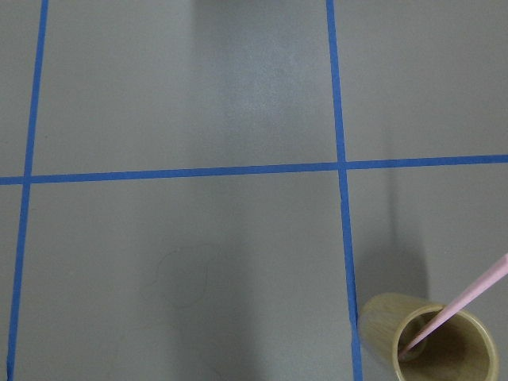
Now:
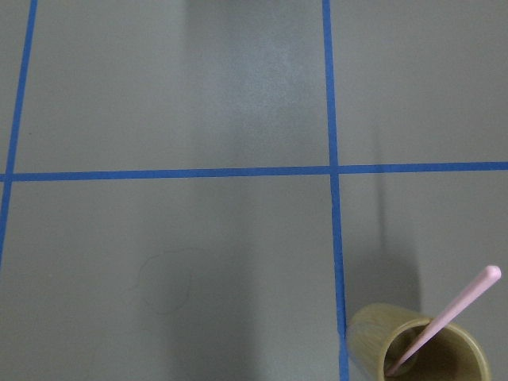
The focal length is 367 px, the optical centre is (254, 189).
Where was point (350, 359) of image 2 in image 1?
[362, 346]
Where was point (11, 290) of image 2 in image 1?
[33, 289]
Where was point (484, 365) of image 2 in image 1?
[492, 347]
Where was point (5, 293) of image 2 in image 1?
[28, 291]
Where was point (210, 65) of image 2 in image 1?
[219, 66]
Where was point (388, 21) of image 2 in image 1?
[391, 20]
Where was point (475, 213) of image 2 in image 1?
[479, 205]
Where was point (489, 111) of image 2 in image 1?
[490, 105]
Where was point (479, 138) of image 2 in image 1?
[481, 132]
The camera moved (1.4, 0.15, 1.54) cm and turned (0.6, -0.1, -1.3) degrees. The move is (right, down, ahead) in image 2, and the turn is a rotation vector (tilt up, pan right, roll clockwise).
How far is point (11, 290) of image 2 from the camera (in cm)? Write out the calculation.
Same point in image 1: (33, 289)
Lens distortion: small
Corrected for the turn = (33, 289) rotated by (-0.6, 0.1, 1.3) degrees = (31, 288)
Shift in x = 31 - 11 = 20 px
Pixels from centre = 31 - 254 = -223 px
Depth = (focal length · move right - pixels from centre · move ahead) / shift = (367 · 1.4 - (-223) · 1.54) / 20 = (513.8 - (-343.42)) / 20 = 857.22 / 20 = 42.9 cm
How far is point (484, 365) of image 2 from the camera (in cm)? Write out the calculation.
Same point in image 1: (492, 347)
Lens distortion: small
Corrected for the turn = (492, 347) rotated by (-0.6, 0.1, 1.3) degrees = (490, 357)
Shift in y = 357 - 365 = -8 px, too small to triangulate
Depth ≈ 26.5 cm
